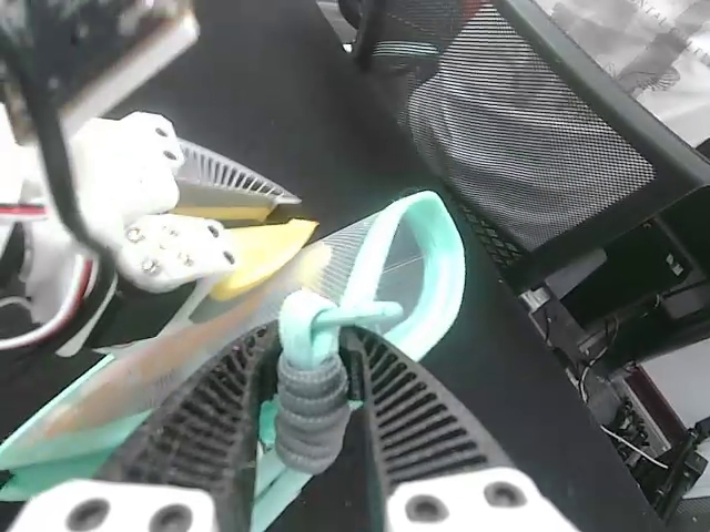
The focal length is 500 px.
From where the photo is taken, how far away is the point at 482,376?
435 millimetres

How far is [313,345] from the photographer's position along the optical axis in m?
0.118

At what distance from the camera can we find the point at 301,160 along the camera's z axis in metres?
0.454

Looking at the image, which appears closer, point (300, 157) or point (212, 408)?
point (212, 408)

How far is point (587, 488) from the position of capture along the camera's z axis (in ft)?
1.422

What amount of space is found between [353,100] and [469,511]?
1.656 ft

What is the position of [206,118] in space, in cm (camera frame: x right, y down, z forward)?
(-13.4, -12.6, 42.4)

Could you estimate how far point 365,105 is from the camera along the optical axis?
536mm

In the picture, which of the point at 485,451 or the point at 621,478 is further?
the point at 621,478

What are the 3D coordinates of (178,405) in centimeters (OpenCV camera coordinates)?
(-3.6, 2.7, 9.7)

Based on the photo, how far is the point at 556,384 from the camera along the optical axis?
1.558 feet

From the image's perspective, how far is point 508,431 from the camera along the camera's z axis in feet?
1.378

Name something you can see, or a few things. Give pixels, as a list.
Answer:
- mesh chair [523,154]
- stationery [155,353]

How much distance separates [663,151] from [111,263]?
47.2 centimetres

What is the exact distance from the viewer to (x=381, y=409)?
0.099 m

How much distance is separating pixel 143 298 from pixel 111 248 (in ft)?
0.067

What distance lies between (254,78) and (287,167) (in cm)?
10.5

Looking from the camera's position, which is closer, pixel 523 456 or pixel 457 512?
pixel 457 512
